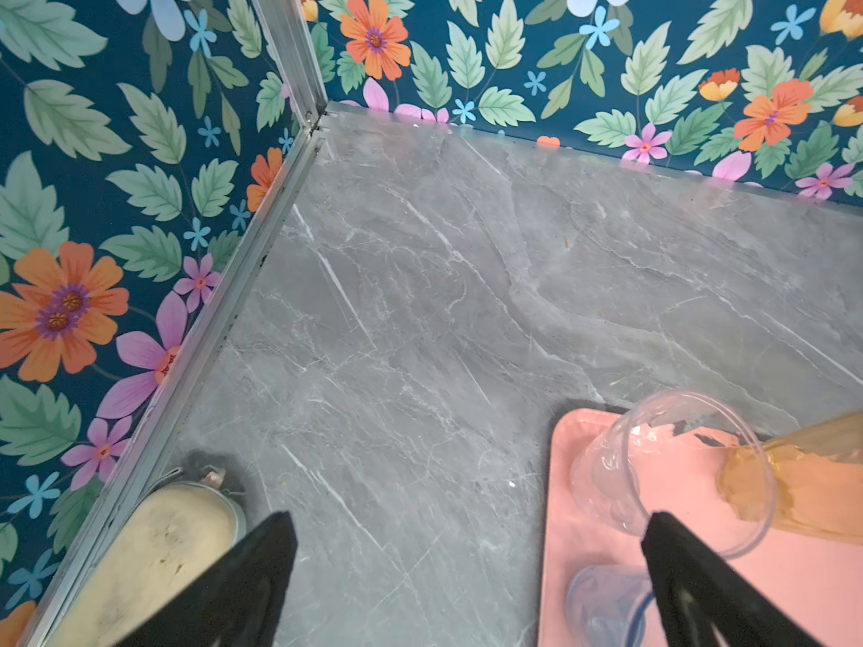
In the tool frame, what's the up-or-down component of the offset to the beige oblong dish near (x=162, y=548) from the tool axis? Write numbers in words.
Down: fifteen centimetres
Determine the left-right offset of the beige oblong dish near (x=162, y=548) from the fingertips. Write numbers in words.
Left: twenty-one centimetres
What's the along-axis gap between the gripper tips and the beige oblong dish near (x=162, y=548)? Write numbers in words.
Nine centimetres
